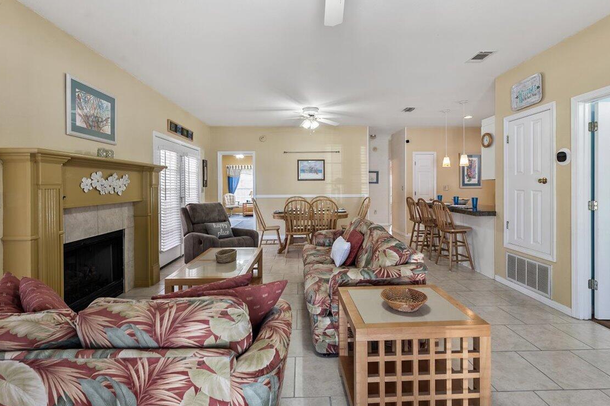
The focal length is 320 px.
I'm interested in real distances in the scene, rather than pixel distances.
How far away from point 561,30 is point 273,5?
2.54 meters

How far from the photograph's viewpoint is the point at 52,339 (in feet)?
2.94

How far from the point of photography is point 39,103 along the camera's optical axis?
260cm

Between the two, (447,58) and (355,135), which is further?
(355,135)

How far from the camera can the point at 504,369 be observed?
2026 millimetres

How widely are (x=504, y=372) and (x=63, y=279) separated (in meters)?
3.29

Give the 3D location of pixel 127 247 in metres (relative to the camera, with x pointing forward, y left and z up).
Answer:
(3.82, 2.10, -0.52)

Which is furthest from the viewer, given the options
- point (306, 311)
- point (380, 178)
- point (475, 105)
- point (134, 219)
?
point (380, 178)

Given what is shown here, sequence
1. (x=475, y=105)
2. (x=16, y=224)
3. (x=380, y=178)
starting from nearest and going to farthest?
(x=16, y=224)
(x=475, y=105)
(x=380, y=178)

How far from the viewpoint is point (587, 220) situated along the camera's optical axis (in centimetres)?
282

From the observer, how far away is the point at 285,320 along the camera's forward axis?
4.11 feet

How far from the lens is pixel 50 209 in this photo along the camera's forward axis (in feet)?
8.08

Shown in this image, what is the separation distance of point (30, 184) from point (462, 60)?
4.12 metres

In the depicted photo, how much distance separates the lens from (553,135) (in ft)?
10.1

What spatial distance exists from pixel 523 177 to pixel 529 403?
2575 millimetres

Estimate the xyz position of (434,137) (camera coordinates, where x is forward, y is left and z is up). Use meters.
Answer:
(7.40, -3.02, 1.54)

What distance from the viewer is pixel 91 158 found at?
288 cm

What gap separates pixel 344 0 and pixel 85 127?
2668mm

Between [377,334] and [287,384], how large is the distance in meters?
0.83

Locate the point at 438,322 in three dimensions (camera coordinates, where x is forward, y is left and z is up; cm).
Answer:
(148, -63, -56)

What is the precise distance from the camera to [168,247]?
16.4 ft

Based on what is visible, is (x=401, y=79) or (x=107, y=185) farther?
(x=401, y=79)

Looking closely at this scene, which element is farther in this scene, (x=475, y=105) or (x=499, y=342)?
(x=475, y=105)
